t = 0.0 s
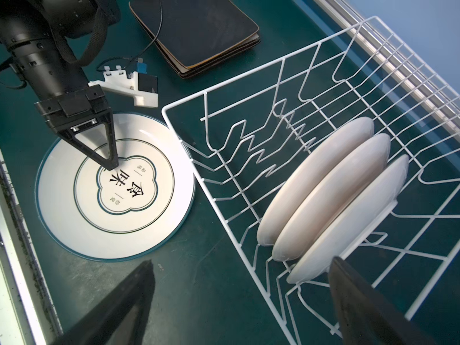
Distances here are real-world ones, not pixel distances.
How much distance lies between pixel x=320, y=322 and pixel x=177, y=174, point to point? About 30.4 centimeters, straight-line.
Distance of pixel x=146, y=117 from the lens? About 33.5 centimeters from the camera.
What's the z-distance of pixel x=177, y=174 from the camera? Approximately 32.8 centimeters.
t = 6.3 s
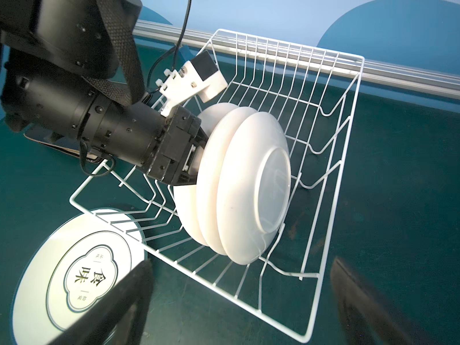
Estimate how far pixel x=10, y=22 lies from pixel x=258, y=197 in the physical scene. That's roughly 22.8 centimeters.
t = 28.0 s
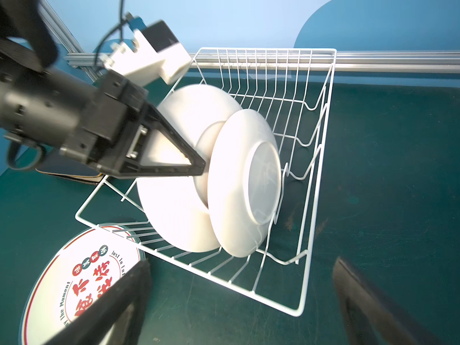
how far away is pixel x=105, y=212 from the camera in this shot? About 44.1 centimeters.
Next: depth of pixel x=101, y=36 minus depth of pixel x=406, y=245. by 36.0 centimeters
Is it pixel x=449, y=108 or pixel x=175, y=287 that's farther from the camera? Pixel x=449, y=108 sits farther back.
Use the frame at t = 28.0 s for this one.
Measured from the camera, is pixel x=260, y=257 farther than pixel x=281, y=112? no
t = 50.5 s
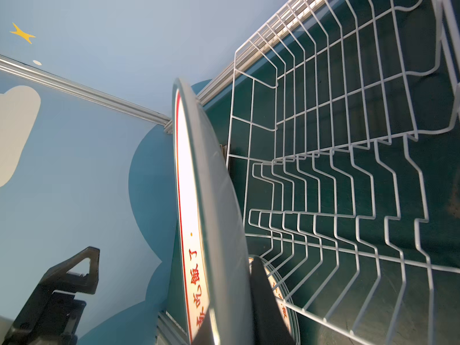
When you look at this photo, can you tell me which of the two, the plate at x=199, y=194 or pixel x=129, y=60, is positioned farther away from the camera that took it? The farther one is pixel x=129, y=60.
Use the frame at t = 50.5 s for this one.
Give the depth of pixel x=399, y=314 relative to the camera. About 24.0 centimeters.
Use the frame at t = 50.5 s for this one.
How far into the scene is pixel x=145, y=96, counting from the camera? Looks like 76.4 centimeters.
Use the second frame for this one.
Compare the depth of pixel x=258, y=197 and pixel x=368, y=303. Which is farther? Pixel x=258, y=197, by depth.
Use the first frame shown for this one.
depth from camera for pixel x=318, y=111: Estimated at 39.6 centimeters.
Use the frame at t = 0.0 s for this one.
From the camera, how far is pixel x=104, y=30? It's about 21.8 centimeters away.
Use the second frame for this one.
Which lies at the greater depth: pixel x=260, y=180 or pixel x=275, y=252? I think pixel x=275, y=252.
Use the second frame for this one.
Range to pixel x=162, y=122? 18.7 centimeters.
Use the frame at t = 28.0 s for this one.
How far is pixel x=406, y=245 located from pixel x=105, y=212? Best guess: 56.5 centimeters.
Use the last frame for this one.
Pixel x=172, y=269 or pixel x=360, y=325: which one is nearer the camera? Pixel x=360, y=325 is in front.
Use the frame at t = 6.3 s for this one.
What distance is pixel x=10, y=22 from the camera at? It's 11.2 centimeters away.
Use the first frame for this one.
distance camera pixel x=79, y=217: Pixel x=79, y=217 sits about 30.2 centimeters away.
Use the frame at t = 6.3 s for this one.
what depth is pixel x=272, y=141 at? 25.5 centimeters, roughly.
